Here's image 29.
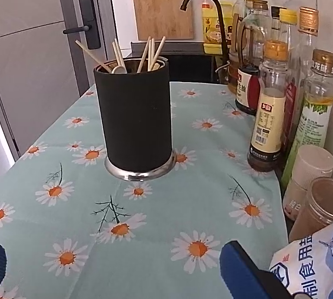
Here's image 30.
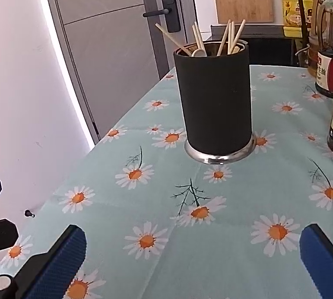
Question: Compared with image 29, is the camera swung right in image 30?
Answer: no

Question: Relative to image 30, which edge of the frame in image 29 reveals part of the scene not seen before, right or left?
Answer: right

